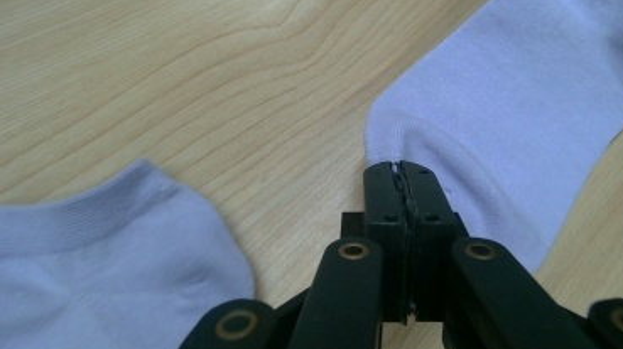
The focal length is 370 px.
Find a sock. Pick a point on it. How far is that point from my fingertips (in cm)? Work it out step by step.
Where the fingertips would meet: pixel (389, 196), depth ≈ 11.4 cm
Sock: pixel (505, 112), depth ≈ 16.5 cm
Ahead = object depth − fingertip depth = 16.5 − 11.4 = 5.1 cm
Right of the fingertips ≈ 5.7 cm
Down from the fingertips ≈ -3.5 cm
Total distance = √(ahead² + right² + down²) = √(5.1² + 5.7² + (-3.5)²) = 8.4 cm
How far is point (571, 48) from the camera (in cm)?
17.3
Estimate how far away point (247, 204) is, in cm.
14.0
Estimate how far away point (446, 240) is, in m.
0.080
